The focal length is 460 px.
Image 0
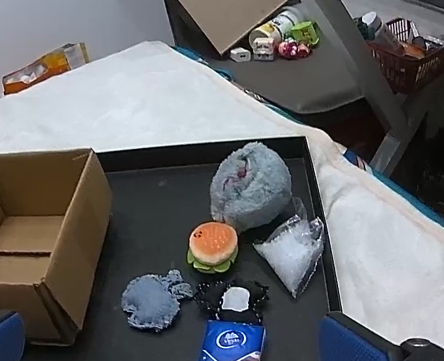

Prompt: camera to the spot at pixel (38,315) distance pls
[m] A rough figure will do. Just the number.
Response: 0.36

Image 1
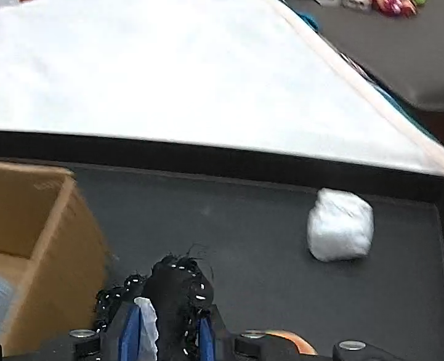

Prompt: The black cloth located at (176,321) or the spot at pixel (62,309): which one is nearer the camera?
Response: black cloth located at (176,321)

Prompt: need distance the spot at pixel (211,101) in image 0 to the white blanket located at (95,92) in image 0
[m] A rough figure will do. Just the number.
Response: 0.25

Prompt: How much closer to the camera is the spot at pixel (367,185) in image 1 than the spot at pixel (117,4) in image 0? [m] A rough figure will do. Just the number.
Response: 1.51

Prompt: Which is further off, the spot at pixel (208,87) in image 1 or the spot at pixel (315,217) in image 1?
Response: spot at pixel (208,87) in image 1

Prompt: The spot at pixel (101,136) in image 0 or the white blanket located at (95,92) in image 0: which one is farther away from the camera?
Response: white blanket located at (95,92) in image 0

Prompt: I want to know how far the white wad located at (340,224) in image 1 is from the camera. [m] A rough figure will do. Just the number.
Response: 0.31

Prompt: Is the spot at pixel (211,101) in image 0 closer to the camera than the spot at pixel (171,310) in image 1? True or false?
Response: False

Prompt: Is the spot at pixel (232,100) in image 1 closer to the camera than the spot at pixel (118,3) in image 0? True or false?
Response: True

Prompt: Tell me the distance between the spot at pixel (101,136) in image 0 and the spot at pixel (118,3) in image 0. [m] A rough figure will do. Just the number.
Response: 1.35

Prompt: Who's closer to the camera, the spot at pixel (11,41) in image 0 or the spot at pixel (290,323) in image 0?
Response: spot at pixel (290,323) in image 0

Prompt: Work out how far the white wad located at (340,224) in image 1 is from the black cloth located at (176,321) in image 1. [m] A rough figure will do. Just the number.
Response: 0.21

